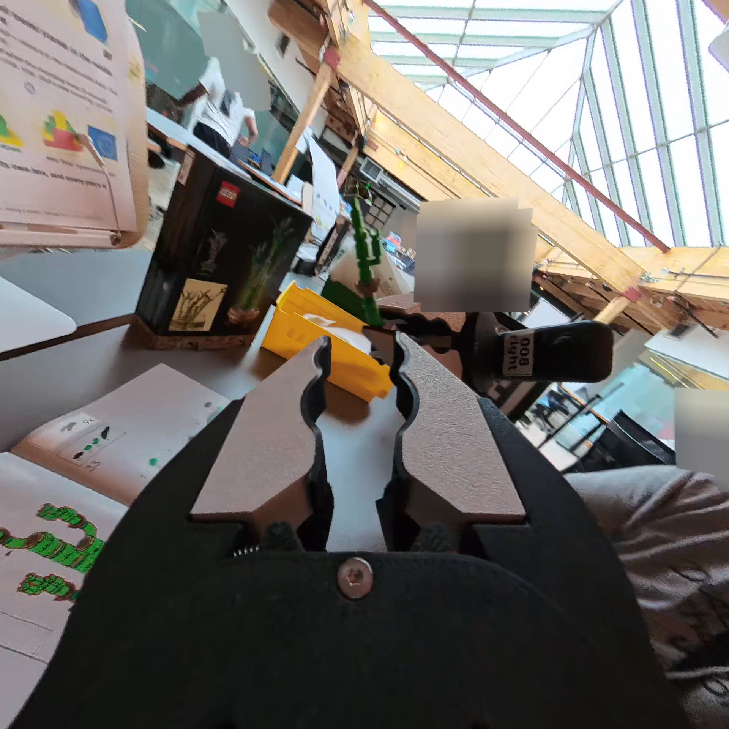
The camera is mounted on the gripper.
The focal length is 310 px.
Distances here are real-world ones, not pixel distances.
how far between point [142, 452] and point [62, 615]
Around 13.5 centimetres, point to point.
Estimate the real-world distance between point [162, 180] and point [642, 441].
Somewhere around 537.5 centimetres.
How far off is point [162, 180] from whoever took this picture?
391.7 centimetres from the camera.
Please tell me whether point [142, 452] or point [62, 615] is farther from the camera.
Point [142, 452] is farther.
